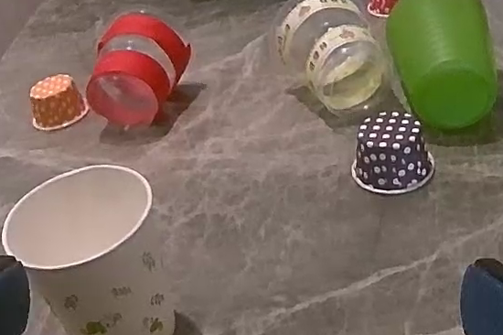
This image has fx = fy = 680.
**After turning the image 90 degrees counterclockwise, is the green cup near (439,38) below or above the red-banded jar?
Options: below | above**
above

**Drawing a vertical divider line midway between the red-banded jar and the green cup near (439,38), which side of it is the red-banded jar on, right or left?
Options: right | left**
left

